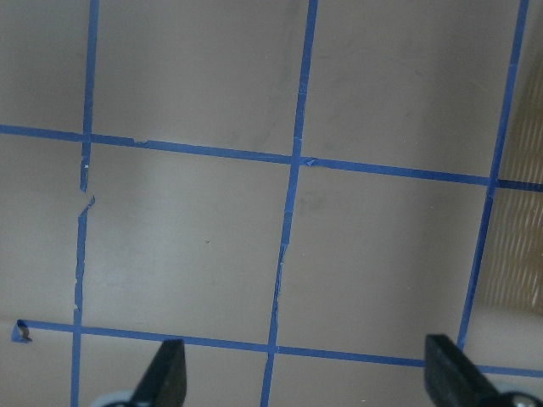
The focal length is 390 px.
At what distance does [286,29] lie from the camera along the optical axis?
444 millimetres

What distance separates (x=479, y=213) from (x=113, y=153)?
444 mm

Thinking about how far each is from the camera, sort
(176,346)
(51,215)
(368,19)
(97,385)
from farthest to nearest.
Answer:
1. (97,385)
2. (51,215)
3. (368,19)
4. (176,346)

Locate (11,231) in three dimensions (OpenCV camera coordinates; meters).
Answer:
(-0.318, 0.034, 0.477)

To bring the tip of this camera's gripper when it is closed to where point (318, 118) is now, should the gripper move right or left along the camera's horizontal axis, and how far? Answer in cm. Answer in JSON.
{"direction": "right", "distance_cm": 4.1}

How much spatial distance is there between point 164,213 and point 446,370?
0.397 m

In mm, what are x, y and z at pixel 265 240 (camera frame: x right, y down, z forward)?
(-9, 45, 481)

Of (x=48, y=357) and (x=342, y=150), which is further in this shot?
(x=48, y=357)

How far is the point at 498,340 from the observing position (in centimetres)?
50.2

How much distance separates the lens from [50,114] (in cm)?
45.7

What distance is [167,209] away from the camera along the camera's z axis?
0.474 m

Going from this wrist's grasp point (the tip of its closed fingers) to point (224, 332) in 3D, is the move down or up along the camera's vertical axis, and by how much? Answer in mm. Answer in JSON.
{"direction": "down", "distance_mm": 106}

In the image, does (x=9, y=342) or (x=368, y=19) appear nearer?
(x=368, y=19)

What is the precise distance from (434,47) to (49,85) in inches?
17.42

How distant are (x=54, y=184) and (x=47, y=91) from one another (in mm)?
107

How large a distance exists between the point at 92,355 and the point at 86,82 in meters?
0.337

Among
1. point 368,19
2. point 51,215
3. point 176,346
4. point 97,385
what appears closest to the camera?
point 176,346

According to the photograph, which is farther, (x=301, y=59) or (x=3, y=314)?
(x=3, y=314)

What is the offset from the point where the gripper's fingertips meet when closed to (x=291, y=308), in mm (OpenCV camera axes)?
(11, 73, 333)

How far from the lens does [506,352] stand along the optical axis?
504 mm

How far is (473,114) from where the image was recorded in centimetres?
46.0

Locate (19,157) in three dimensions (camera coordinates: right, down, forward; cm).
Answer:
(-30.0, -5.5, 46.4)

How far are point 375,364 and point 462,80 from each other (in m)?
0.363

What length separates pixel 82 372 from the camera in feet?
1.657

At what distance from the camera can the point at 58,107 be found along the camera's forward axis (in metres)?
0.455

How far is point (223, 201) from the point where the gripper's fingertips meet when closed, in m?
0.326

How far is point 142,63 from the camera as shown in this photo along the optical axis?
0.449 m
